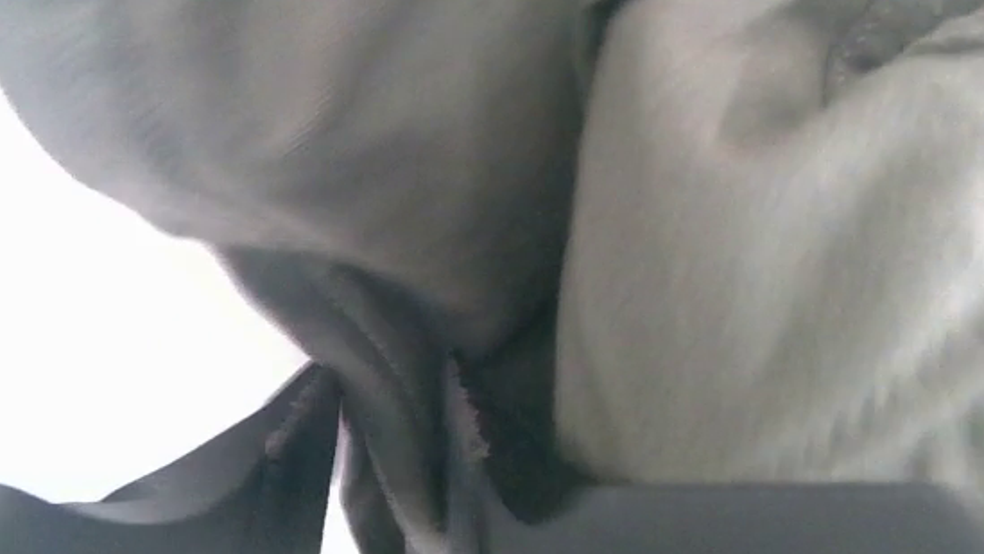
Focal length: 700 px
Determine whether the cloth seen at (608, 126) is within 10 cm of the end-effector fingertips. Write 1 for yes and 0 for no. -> 1
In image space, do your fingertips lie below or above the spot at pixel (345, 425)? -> above
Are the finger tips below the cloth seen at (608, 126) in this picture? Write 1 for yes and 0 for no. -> 1
